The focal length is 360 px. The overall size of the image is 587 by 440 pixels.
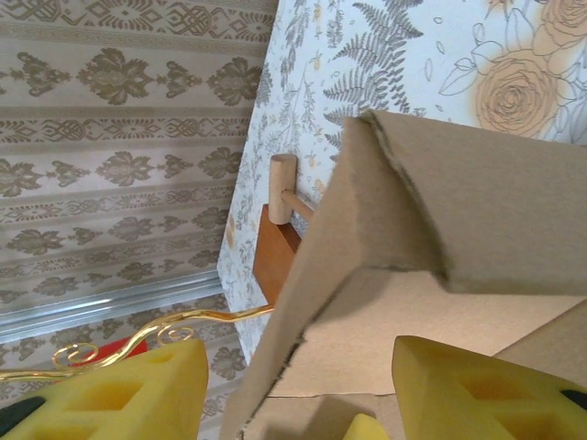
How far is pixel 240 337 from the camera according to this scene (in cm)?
68.0

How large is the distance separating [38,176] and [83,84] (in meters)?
0.15

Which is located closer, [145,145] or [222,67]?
[222,67]

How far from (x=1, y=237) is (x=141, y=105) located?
0.978 feet

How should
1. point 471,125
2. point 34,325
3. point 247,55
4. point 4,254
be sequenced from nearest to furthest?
point 471,125 < point 247,55 < point 4,254 < point 34,325

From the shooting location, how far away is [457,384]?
0.219ft

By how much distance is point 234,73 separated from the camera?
0.43 m

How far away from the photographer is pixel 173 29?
0.37m

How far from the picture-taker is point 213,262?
0.79 m

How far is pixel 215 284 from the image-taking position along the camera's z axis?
2.662 feet

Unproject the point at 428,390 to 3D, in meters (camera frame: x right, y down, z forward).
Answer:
(0.026, 0.033, 0.070)

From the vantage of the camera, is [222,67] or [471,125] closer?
[471,125]

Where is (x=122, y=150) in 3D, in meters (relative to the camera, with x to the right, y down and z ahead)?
(-0.227, -0.090, 0.465)

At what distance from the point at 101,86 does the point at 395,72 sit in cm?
32.0

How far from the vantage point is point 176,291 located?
77.3cm

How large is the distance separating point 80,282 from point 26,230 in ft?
0.60

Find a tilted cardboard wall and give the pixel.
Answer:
(367, 238)

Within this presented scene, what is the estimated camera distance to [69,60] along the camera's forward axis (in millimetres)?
353
